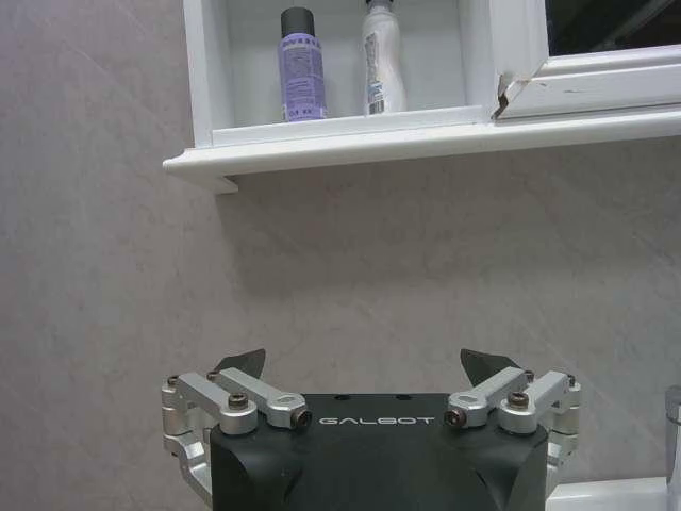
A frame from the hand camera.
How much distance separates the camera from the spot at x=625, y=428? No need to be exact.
Somewhere near 48 cm.
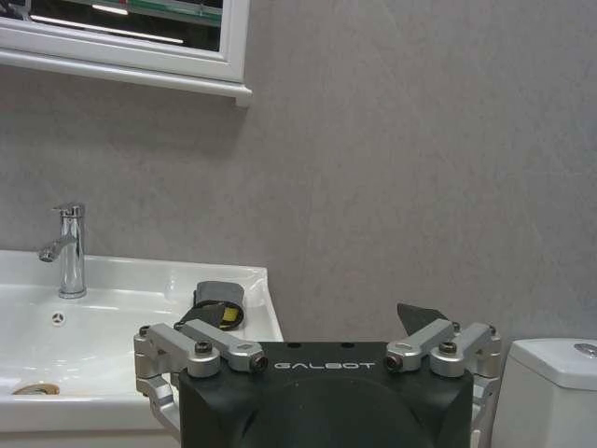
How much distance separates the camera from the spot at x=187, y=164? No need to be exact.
Somewhere near 82 cm.
